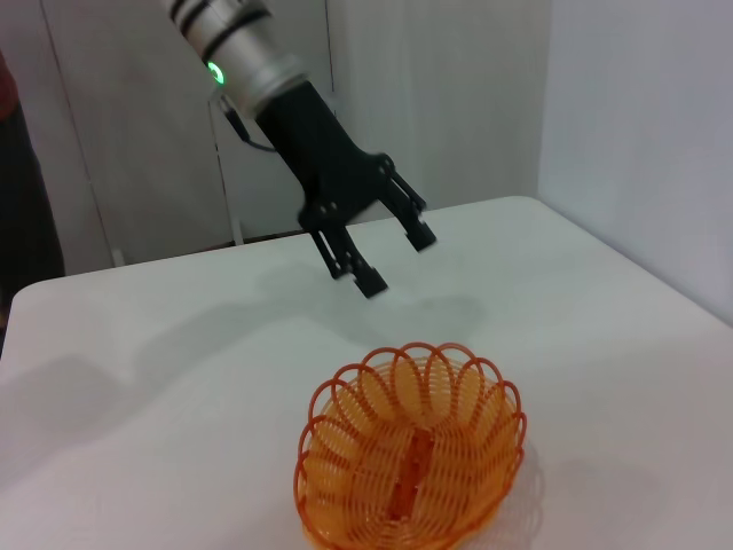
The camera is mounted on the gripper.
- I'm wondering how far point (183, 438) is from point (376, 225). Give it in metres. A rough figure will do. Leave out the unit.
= 0.40
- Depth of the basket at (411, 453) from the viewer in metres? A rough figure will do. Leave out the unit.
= 0.48
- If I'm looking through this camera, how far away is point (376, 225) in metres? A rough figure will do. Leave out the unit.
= 0.84
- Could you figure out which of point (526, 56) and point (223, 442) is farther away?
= point (526, 56)
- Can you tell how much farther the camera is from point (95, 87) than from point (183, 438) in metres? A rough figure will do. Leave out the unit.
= 1.28
